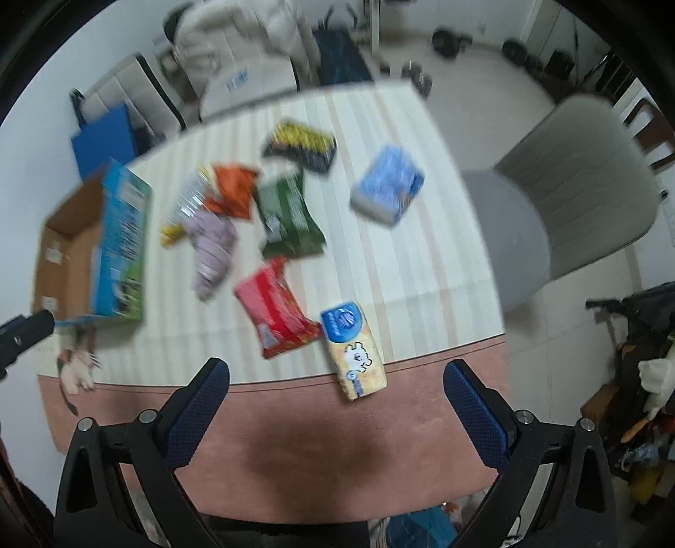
[request] Camera-to-green bag at x=287, y=219 range? Reply in plain English.
[reply] The green bag at x=287, y=219 lies at roughly 0.297 m from the camera.
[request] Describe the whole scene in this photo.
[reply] A table with a striped cover holds several colourful packets, a soft-looking purple item and an open cardboard box. A grey chair stands to the right, and dumbbells and other things lie on the pale floor behind. Two dark gripper fingers reach in from the bottom of the view.
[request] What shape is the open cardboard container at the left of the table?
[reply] It is a rectangular box.
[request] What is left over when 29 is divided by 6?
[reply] The remainder is 5.
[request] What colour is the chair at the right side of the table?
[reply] Grey
[request] Camera-wise, the red bag at x=276, y=312 or pixel x=305, y=178, which is closer? Reply in plain English.
[reply] Of pixel x=305, y=178 and the red bag at x=276, y=312, the one nearer the lens is the red bag at x=276, y=312.
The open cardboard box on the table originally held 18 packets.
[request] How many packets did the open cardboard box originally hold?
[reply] 18 packets
[request] which one closer to camera, the yellow tissue pack at x=355, y=350 or the lilac cloth at x=211, y=249? Reply in plain English.
[reply] Between the lilac cloth at x=211, y=249 and the yellow tissue pack at x=355, y=350, the nearer to the camera turns out to be the yellow tissue pack.
